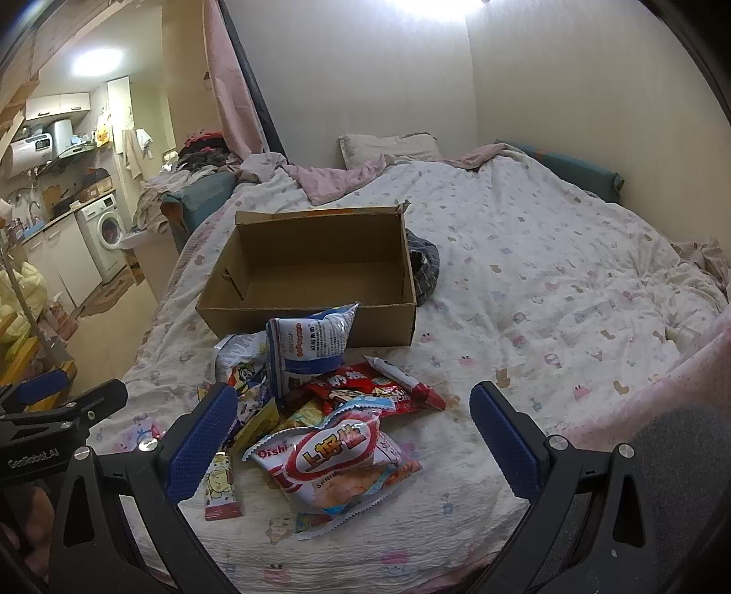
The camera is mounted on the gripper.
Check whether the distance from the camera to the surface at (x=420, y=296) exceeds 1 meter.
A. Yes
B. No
B
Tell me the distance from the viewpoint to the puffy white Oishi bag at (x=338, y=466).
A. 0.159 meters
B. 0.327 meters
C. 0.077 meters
A
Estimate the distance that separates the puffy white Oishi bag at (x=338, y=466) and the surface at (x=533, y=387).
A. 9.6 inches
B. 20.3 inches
A
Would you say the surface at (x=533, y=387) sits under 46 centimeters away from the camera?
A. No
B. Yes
B
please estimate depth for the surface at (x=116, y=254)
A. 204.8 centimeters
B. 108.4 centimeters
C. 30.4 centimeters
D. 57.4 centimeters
A
